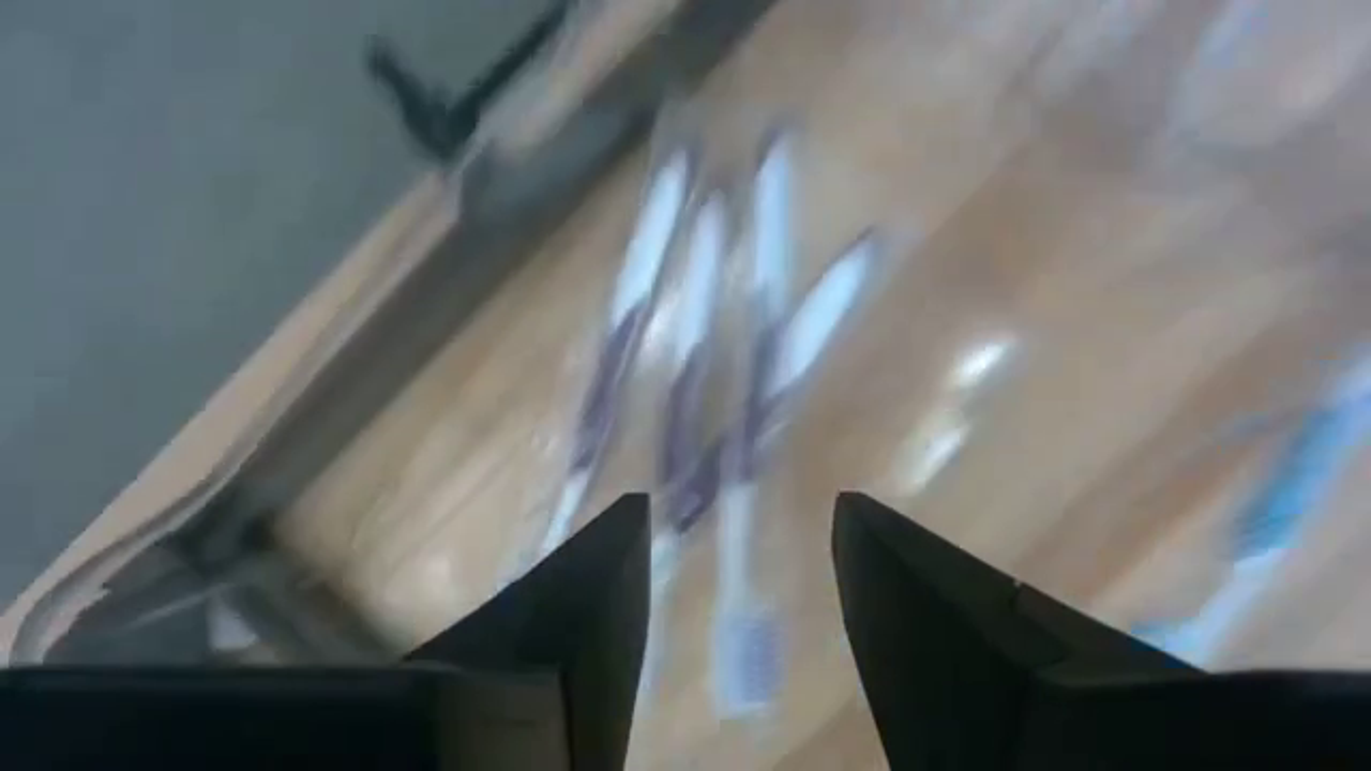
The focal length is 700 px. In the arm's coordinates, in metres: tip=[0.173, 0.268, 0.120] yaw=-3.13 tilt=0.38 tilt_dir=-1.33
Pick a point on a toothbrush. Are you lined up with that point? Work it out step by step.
Toothbrush: pixel (1316, 457)
Where the gripper would land: (756, 456)
Gap right in the image ≈ 0.187 m
Gap up in the image ≈ -0.001 m
Image right, in the arm's axes = (cos(yaw), sin(yaw)) = (cos(-3.13), sin(-3.13)) = (-1.000, -0.012)
Image up, in the arm's axes = (-sin(yaw), cos(yaw)) = (0.012, -1.000)
Move = gap right × image right + gap up × image up = 0.187 × (-1.000, -0.012) + (-0.001) × (0.012, -1.000) = (-0.187, -0.001) m
New position = tip + move = (0.173, 0.268) + (-0.187, -0.001) = (-0.014, 0.267) m
Length of the move = √((-0.187)² + (-0.001)²) = 0.187 m
Lined up (within 0.02 m)? 0.187 ≥ 0.02, so no
